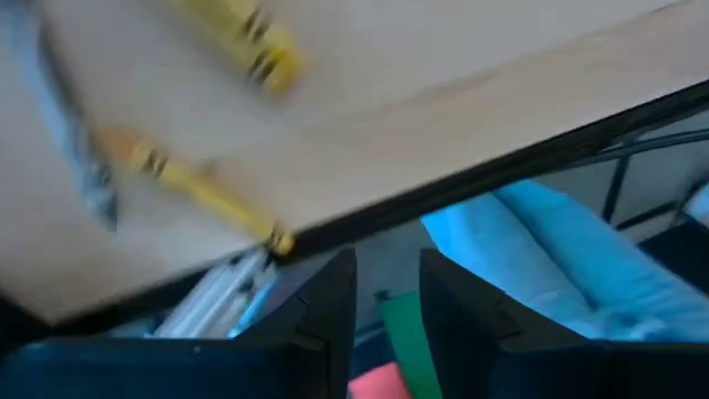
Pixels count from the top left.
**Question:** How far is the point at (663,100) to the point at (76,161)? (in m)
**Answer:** It's about 0.283 m.

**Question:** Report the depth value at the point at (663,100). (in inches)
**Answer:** It's roughly 7.9 in from the lens.

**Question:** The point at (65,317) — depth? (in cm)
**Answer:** Looks like 18.2 cm.

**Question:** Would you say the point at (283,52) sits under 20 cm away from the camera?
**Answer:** Yes.

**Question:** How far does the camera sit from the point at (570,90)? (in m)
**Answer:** I'd say 0.179 m.

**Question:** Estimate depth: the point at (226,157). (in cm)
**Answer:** I'd say 15.3 cm.

